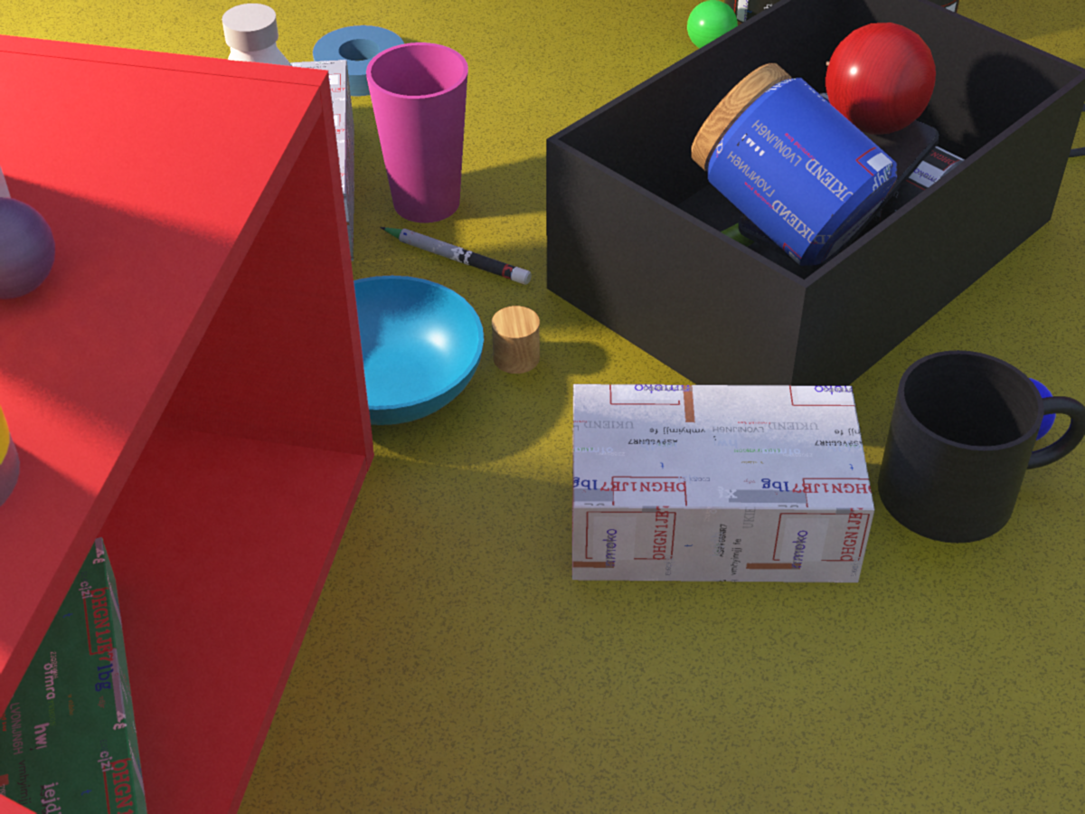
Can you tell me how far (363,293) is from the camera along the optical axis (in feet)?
3.200

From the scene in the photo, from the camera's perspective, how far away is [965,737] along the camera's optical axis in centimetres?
77.5

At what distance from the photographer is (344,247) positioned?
0.793 metres

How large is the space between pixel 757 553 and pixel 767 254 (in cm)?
28.4

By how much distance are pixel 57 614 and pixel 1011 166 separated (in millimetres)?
630

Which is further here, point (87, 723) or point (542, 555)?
point (542, 555)

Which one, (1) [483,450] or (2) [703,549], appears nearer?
(2) [703,549]

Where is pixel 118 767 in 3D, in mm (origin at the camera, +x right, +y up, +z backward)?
(-195, -166, -706)

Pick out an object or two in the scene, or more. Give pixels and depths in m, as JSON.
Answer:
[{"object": "mug", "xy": [971, 413], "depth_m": 0.893}, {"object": "jar", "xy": [793, 164], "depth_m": 0.896}]

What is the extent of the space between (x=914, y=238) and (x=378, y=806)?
45.4 centimetres

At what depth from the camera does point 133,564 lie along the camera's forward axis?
0.839 meters

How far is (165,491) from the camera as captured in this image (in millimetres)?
877

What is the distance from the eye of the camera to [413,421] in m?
0.935

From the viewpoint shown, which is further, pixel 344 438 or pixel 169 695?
pixel 344 438

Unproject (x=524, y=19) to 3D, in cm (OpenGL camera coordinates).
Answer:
(-1.5, 32.0, -126.5)

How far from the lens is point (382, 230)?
106.8cm

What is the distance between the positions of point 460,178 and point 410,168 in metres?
0.047

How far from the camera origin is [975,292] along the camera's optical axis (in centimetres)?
101.8
